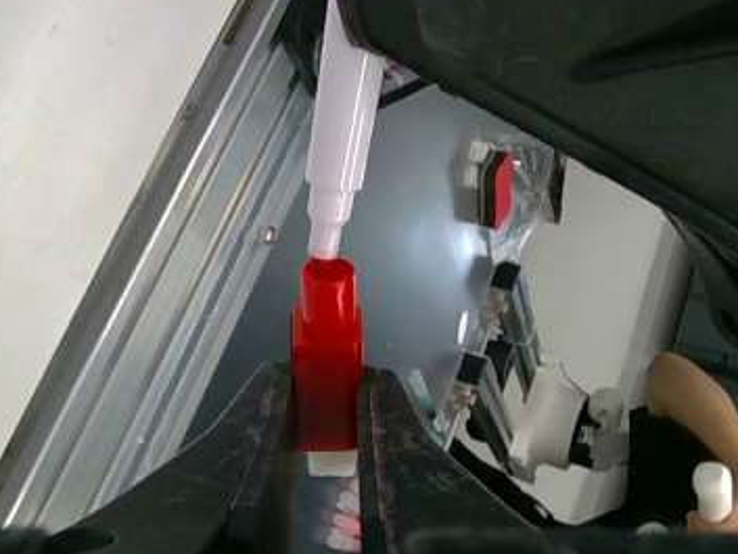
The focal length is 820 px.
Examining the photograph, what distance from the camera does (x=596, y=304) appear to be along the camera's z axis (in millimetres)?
2521

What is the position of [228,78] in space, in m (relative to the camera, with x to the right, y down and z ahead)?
(-0.065, -0.092, 0.377)

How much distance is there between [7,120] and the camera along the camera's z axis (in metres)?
0.27

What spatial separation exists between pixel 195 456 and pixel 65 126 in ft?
0.75

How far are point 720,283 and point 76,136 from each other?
0.753 ft

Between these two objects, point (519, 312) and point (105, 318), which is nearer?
point (105, 318)

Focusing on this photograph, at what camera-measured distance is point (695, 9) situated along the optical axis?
11.5 cm

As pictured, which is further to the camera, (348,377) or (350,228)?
(350,228)

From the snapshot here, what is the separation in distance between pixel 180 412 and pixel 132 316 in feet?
0.23

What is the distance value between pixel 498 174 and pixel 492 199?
24 mm

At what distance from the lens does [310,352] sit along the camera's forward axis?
0.13m

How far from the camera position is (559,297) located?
8.363ft

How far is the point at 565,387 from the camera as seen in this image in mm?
1101

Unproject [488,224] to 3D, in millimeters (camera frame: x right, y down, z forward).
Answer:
(112, -49, 777)

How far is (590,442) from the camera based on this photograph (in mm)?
1083

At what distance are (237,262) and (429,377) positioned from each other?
39.0cm

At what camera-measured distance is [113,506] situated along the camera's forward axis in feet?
0.27

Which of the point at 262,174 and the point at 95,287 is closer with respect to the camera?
the point at 95,287

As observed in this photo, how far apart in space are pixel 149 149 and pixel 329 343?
9.14 inches

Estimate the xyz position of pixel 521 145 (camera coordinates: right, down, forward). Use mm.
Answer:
(148, -128, 800)

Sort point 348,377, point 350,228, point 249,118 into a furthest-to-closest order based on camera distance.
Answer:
point 350,228
point 249,118
point 348,377

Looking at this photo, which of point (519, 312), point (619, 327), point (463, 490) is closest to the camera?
point (463, 490)

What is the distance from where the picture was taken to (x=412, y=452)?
0.10 m
